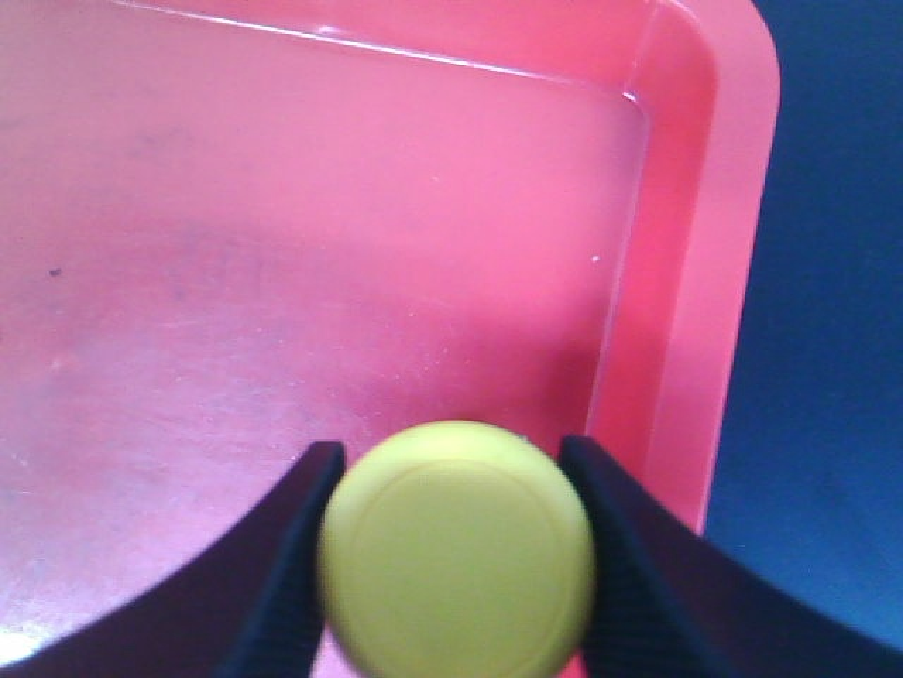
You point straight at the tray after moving 0.043 meters left and 0.023 meters up.
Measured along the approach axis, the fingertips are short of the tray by 0.101 meters.
